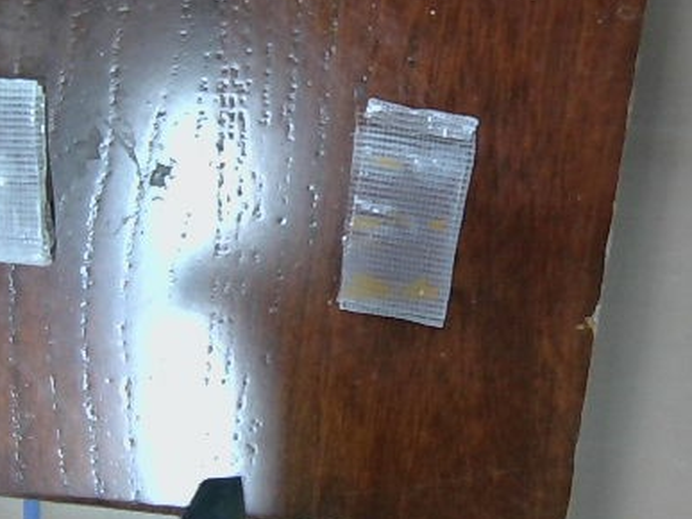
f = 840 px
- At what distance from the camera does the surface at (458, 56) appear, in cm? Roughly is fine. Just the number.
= 22
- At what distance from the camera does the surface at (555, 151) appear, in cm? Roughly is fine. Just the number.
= 23
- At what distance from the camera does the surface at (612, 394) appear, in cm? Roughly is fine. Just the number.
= 46
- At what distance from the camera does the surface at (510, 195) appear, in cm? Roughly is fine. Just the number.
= 23
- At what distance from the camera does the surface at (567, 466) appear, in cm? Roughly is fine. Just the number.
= 25
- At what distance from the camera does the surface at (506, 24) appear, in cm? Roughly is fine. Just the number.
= 22
